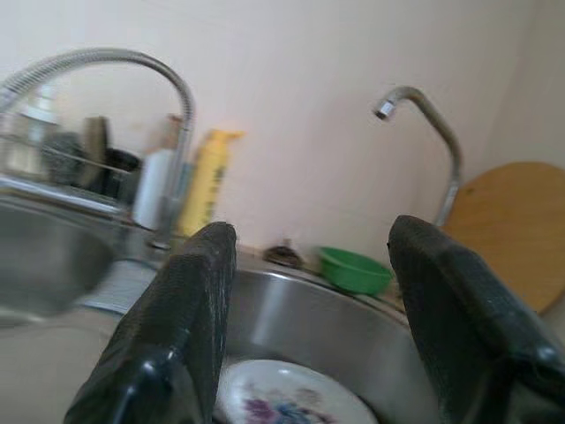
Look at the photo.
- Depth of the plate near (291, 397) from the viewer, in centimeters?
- Looks like 49.2 cm.
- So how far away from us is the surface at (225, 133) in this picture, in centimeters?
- Depth: 63.0 cm.
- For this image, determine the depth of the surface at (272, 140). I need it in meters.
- Looks like 0.666 m.
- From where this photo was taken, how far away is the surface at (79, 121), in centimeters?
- Maybe 60.3 cm.
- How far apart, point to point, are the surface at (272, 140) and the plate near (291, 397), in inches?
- Straight line: 16.8 in.
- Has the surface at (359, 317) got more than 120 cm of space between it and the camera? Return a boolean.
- False
